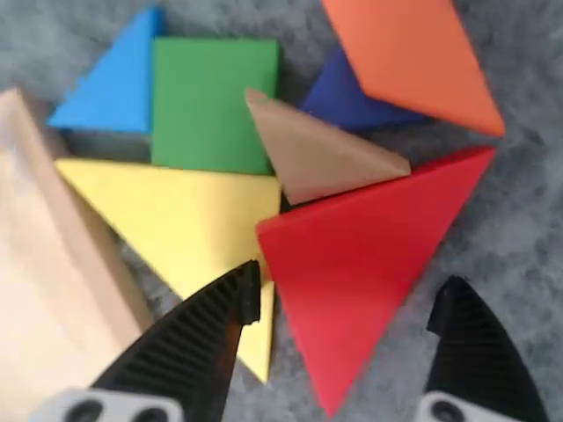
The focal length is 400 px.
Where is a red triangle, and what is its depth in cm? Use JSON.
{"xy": [347, 255], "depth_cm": 10.9}
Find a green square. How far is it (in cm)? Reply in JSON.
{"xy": [204, 131], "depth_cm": 11.4}
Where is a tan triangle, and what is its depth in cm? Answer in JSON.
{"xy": [319, 160], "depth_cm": 10.8}
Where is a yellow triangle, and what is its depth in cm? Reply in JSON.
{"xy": [188, 220], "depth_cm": 12.1}
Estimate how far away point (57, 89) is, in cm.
12.8
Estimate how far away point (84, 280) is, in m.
0.128
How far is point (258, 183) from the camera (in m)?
0.116
